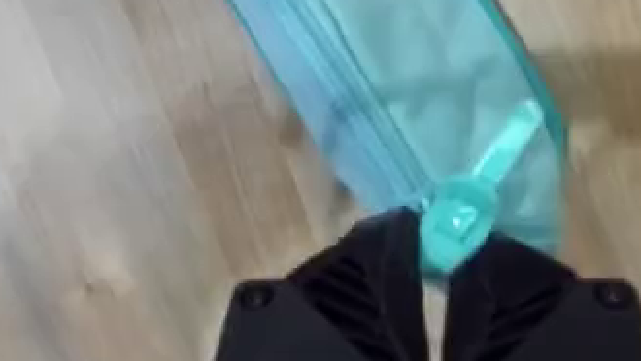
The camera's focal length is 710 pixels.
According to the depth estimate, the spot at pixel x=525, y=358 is 14 cm from the camera.
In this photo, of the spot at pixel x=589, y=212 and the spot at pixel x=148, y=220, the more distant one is the spot at pixel x=148, y=220.
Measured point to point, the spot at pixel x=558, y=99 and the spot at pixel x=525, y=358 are 16 cm apart.
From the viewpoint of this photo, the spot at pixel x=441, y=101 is 26 cm away.
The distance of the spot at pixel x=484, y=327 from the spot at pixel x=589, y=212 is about 14 cm.
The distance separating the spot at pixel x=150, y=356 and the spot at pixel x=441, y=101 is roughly 20 cm.
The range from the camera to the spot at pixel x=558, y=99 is 28 cm.
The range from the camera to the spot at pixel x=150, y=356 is 36 cm.
